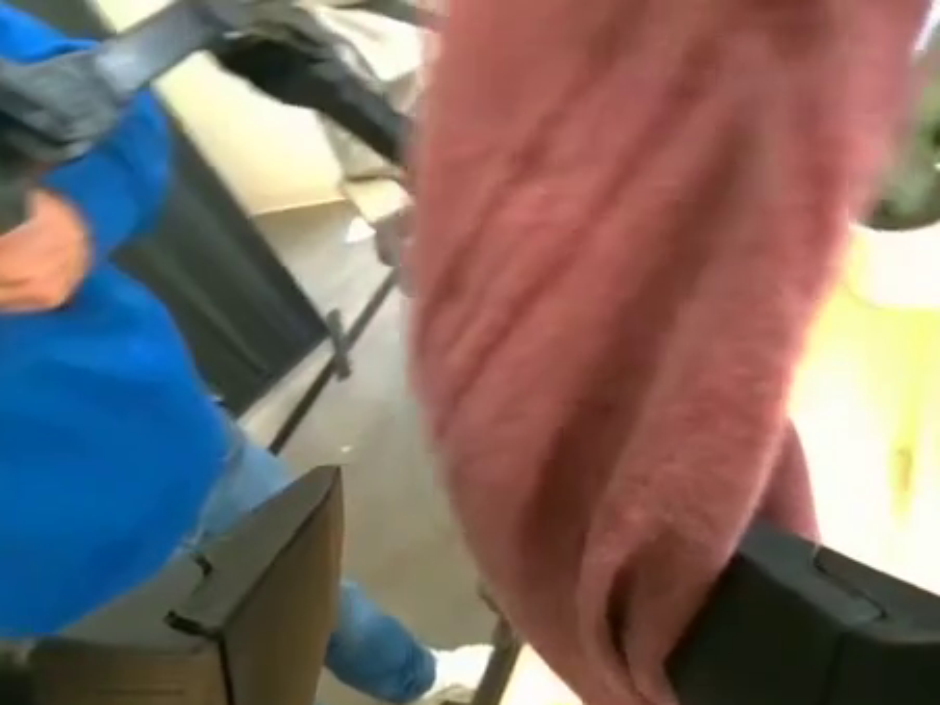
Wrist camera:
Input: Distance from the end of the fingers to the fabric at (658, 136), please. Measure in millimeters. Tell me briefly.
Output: approx 59 millimeters
